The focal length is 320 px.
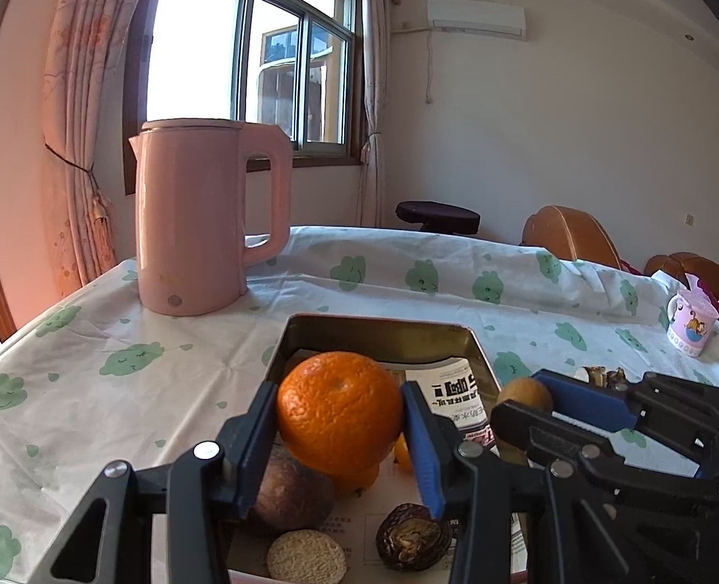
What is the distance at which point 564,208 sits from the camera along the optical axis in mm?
1348

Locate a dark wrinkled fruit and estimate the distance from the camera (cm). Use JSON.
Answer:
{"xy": [413, 538], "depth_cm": 11.0}

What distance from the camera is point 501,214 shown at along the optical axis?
7.585 ft

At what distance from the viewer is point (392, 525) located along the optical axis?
12.1cm

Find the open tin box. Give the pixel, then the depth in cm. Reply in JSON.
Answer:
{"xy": [379, 330], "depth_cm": 25.6}

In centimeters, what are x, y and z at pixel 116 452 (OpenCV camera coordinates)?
(-15.9, 10.5, 14.3)

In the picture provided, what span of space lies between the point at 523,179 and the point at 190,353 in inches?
100.63

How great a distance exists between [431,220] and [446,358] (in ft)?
6.105

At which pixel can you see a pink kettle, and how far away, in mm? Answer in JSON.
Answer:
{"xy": [203, 214], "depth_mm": 294}

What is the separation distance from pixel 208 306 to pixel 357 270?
0.192 metres

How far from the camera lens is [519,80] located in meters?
1.839

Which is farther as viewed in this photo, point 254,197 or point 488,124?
point 488,124

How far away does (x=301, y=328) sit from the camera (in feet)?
0.831

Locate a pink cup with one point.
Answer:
(693,325)

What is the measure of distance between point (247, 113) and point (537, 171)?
207.1 cm

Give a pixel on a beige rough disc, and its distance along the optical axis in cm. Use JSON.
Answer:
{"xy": [307, 559], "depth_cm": 9.3}

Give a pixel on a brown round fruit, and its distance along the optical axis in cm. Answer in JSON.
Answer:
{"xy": [291, 497], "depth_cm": 10.9}

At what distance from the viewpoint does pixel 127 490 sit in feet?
0.162

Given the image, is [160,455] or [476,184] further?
[476,184]

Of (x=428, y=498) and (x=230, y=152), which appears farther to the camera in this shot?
(x=230, y=152)

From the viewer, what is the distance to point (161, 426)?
0.574 feet

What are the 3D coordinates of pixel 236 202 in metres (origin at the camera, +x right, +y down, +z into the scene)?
(-0.133, -0.101, 0.322)

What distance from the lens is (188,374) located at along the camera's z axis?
0.230 metres
